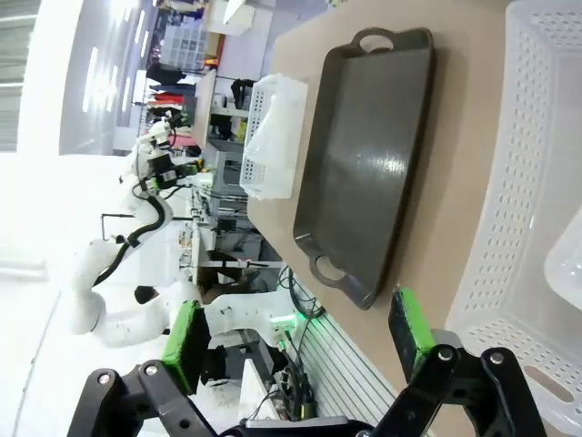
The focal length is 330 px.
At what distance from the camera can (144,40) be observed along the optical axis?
5194 millimetres

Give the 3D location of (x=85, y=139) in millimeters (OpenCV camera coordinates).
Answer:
(-3382, -1442, 4565)

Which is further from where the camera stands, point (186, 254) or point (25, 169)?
point (25, 169)

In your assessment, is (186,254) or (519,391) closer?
(519,391)

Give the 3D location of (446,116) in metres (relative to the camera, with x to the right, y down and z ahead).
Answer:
(0.184, -0.132, 0.350)

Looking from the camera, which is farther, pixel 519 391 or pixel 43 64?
pixel 43 64

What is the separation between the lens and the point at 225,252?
3.38m

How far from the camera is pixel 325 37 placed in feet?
2.08

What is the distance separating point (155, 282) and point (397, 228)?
2.67 metres

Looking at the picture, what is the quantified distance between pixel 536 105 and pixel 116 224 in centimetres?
294.9

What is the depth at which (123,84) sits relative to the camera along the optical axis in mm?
5380

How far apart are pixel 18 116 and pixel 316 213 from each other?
4.75 m

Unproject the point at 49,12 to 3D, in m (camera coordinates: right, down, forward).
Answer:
(-3.130, -2.779, 2.738)

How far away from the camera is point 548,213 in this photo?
0.23 m

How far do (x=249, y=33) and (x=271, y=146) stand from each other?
5.36m

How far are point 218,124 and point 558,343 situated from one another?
4981 mm

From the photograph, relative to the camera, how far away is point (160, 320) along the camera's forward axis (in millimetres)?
893

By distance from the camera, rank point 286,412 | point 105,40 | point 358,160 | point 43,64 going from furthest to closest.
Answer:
point 105,40 → point 43,64 → point 286,412 → point 358,160

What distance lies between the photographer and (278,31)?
11.875 feet

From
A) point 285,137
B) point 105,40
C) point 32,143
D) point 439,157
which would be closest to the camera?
point 439,157

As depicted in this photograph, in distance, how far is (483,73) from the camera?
0.29 m

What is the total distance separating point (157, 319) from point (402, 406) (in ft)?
3.10

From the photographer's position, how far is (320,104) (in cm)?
58.8
